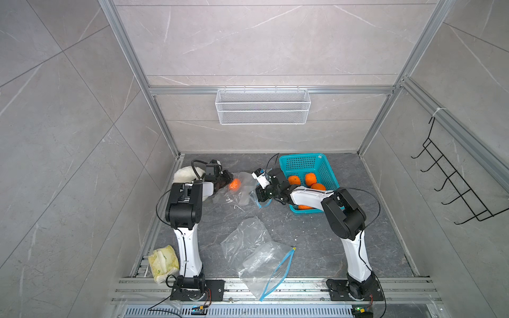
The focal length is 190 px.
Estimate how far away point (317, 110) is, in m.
1.045
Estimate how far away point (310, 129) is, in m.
1.131
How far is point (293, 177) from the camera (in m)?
1.033
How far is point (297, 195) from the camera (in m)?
0.712
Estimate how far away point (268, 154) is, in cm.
122.6
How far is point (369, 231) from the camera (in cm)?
91.0
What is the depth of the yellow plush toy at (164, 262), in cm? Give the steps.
Physical span ≈ 11.8 cm
Endpoints: (159, 248), (168, 275)
Span in pixels = √((168 - 159)² + (275 - 248)²) = 28 px
Distance from the camera = focal length × physical span / span in pixels = 190 × 11.8 / 28 = 80.1 cm
